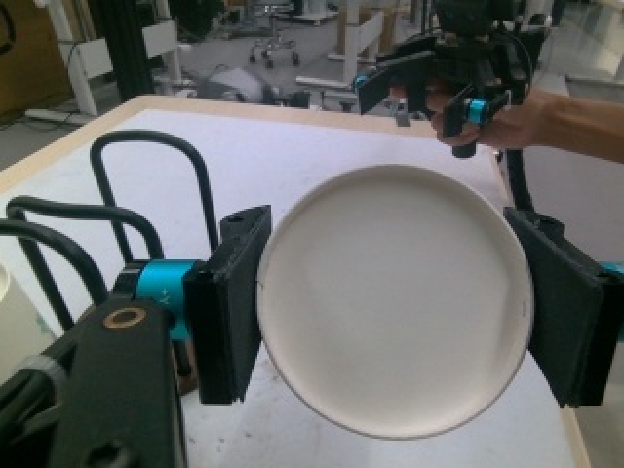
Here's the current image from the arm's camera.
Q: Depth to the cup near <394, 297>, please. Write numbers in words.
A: Eight centimetres
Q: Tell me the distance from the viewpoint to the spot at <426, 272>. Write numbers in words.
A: Eight centimetres
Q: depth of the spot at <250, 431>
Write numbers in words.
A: Twenty-four centimetres
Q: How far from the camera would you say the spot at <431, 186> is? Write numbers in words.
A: Eight centimetres
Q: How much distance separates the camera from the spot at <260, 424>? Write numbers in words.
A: Twenty-four centimetres
